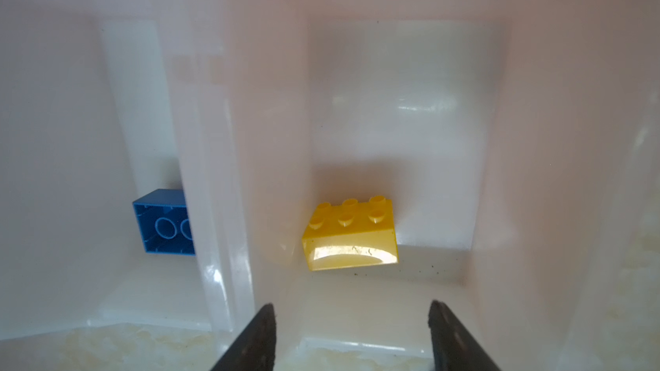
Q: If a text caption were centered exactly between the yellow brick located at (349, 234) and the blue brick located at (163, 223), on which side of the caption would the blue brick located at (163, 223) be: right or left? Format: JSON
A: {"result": "left"}
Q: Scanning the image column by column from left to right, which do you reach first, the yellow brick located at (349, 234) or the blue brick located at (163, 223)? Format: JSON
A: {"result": "the blue brick"}
